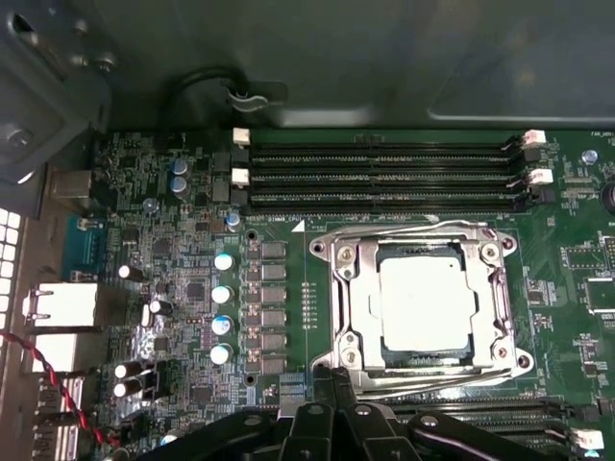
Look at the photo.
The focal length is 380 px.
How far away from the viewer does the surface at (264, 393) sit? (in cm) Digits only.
16.9

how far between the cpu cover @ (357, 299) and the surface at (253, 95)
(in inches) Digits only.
4.2

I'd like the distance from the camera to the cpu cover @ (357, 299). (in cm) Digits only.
17.4

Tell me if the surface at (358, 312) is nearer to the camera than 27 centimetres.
yep

